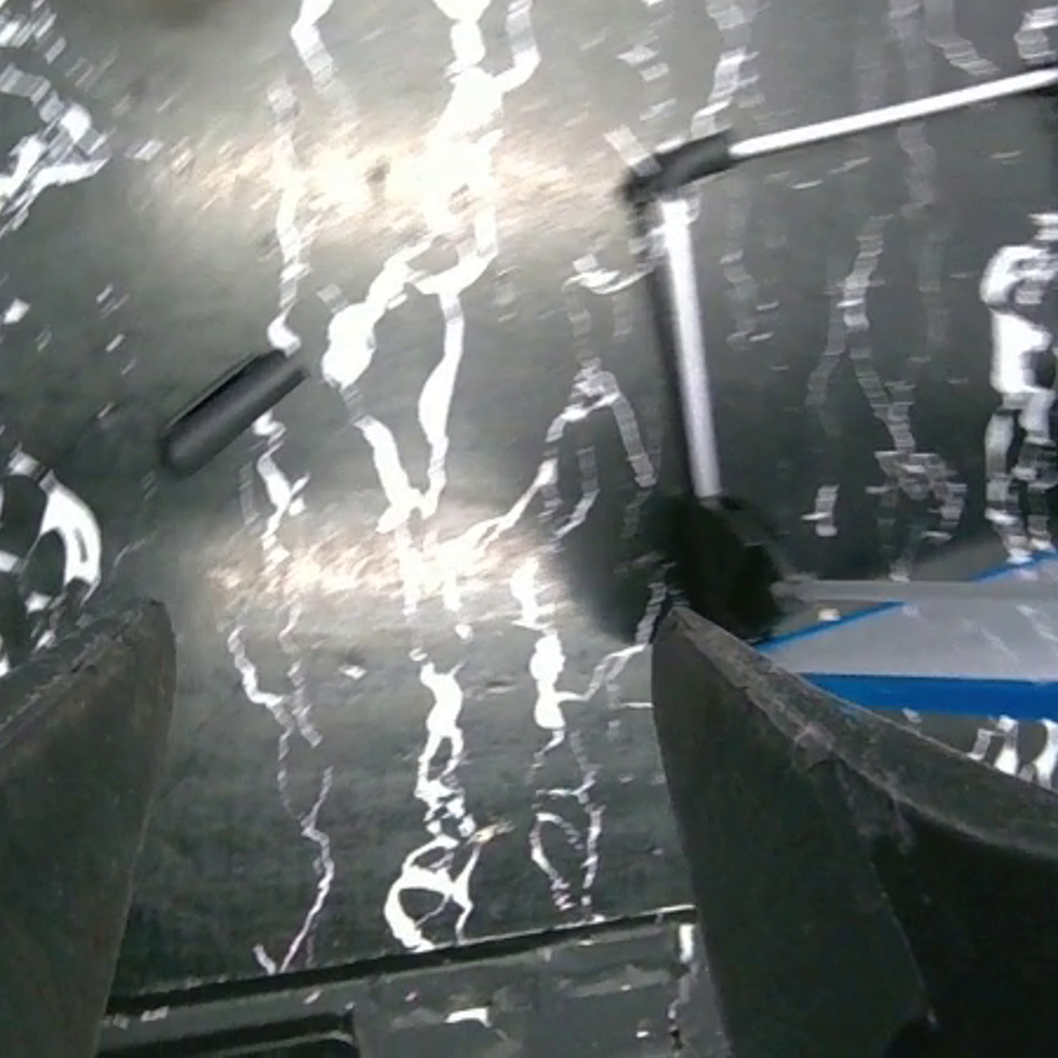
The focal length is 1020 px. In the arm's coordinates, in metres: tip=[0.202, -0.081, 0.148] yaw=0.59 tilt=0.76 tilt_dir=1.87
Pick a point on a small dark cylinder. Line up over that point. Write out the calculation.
Small dark cylinder: pixel (231, 407)
Spot straight below the gripper: (284, 493)
Error right in the picture ≈ -0.014 m
Error up in the picture ≈ 0.024 m
Picture right, in the arm's axes = (cos(yaw), sin(yaw)) = (cos(0.59), sin(0.59)) = (0.831, 0.556)
Picture up, in the arm's axes = (-sin(yaw), cos(yaw)) = (-0.556, 0.831)
Move = error right × picture right + error up × picture up = -0.014 × (0.831, 0.556) + 0.024 × (-0.556, 0.831) = (-0.025, 0.012) m
New position = tip + move = (0.202, -0.081) + (-0.025, 0.012) = (0.177, -0.069) m
Distance to move = √((-0.025)² + 0.012²) = 0.028 m
Lined up before the move (within 0.02 m)? 0.028 ≥ 0.02, so no
